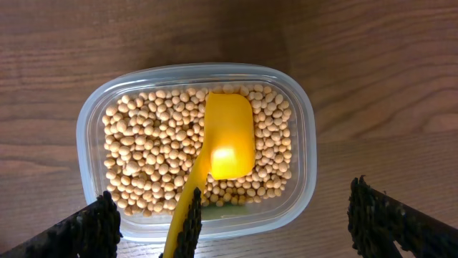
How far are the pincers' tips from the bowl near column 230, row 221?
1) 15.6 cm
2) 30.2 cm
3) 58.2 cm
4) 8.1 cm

4

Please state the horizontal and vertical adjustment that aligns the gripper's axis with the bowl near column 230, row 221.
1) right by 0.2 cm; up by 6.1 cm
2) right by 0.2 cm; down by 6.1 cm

2

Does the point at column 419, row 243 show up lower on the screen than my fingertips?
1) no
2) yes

2

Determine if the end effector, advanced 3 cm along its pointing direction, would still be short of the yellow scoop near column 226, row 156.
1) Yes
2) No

1

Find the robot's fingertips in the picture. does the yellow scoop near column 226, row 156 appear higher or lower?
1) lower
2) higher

2

